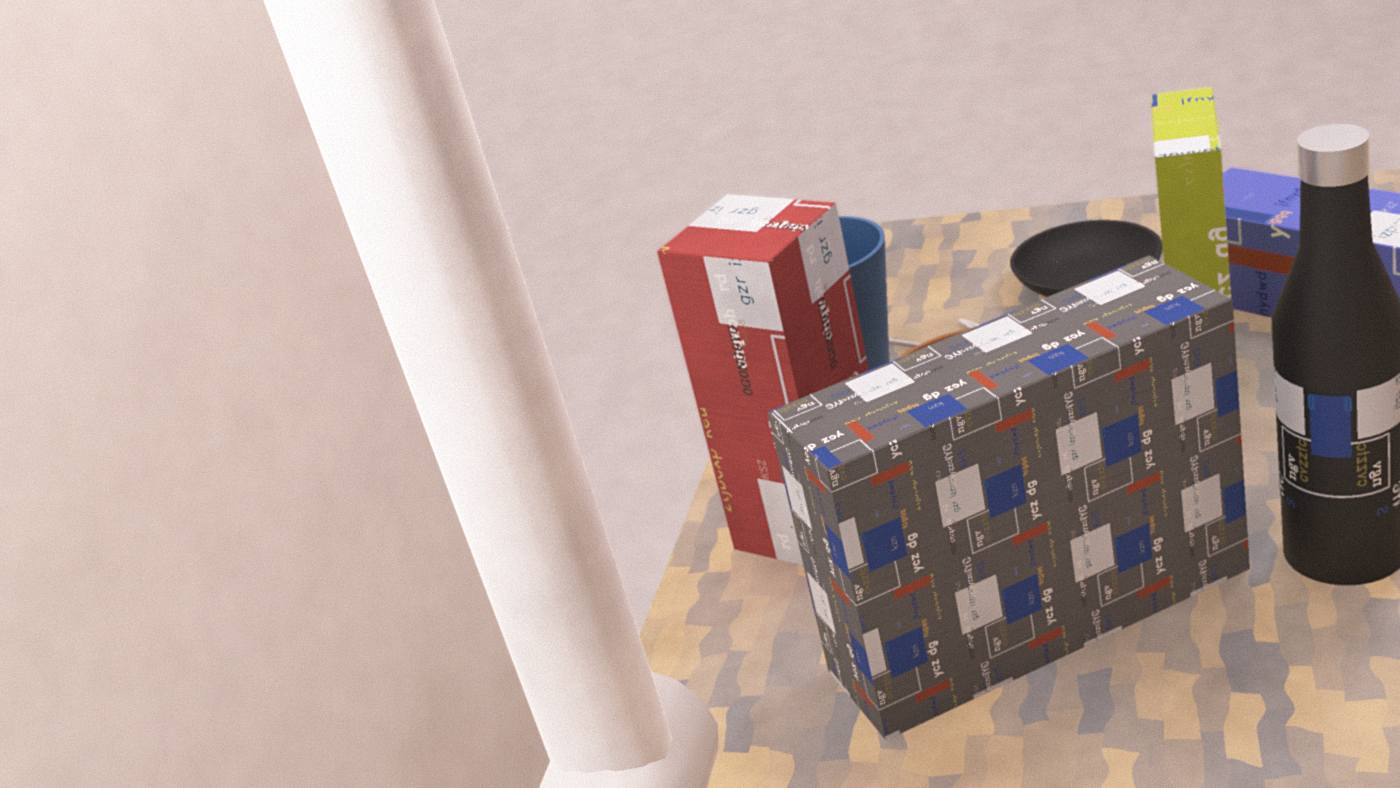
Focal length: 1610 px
* **camera-to-bowl at (1080,253) distance:** 1163 mm
* **pixel (1294,18) z distance from camera:** 3807 mm
* **lens-to-bottle at (1338,374) distance:** 751 mm
* **the box at (1018,489) distance to camera:** 756 mm
* **pixel (1061,165) distance from viewpoint:** 3391 mm
* **depth reading for pixel (444,678):** 1269 mm
